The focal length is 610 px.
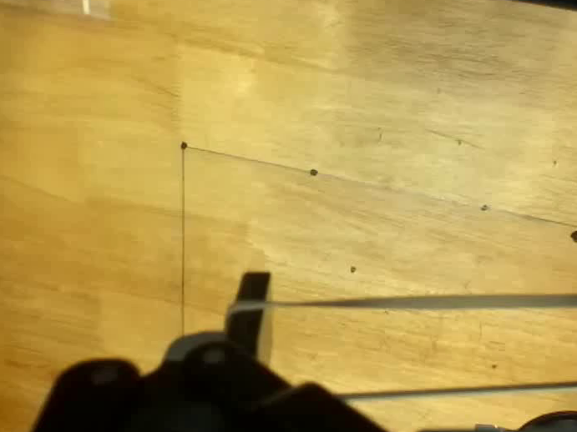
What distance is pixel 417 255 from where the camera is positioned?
0.47 meters

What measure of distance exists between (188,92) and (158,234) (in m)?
0.13

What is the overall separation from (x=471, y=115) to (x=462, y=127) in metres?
0.01

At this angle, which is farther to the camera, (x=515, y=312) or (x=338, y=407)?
(x=515, y=312)

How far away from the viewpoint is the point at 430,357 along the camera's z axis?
509 mm

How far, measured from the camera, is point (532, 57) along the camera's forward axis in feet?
1.25

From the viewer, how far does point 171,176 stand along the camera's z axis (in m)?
0.49

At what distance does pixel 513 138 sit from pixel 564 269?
111mm

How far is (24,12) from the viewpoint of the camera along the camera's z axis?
456mm

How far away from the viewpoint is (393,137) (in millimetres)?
430

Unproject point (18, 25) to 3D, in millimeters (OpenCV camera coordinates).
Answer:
(-198, -141, 461)

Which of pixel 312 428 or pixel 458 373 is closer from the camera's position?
pixel 312 428

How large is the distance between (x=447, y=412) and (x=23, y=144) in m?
0.42

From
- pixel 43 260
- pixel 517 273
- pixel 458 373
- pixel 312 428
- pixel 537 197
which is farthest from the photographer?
pixel 43 260

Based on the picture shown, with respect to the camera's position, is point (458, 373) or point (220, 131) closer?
point (220, 131)

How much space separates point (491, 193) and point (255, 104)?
0.18m

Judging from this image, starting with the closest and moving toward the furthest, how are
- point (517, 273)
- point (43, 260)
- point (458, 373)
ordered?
point (517, 273), point (458, 373), point (43, 260)

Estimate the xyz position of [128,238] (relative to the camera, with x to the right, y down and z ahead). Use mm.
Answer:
(-136, 19, 531)

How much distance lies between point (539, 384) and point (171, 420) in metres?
0.46

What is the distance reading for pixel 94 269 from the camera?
1.826ft

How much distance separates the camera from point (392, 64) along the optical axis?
1.333 feet

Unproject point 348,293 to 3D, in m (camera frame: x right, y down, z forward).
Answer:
(0.050, 0.063, 0.500)

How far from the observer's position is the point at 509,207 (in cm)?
43.2
